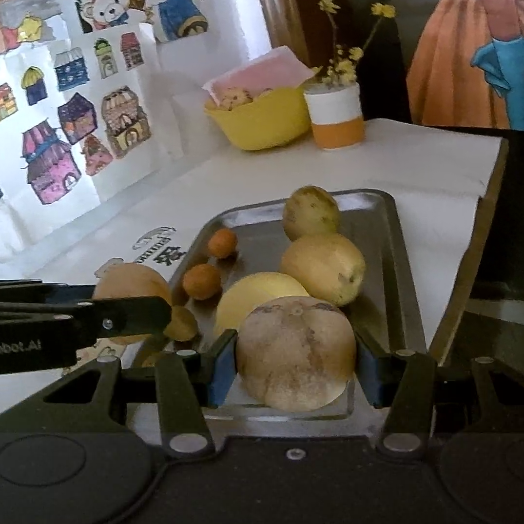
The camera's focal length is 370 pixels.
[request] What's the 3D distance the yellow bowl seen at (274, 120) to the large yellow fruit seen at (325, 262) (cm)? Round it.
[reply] 37 cm.
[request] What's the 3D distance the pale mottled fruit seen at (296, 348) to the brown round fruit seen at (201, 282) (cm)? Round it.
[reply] 19 cm.
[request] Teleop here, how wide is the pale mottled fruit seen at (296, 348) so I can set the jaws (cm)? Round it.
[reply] 4 cm.
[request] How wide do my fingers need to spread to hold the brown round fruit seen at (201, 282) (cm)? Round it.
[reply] 3 cm.
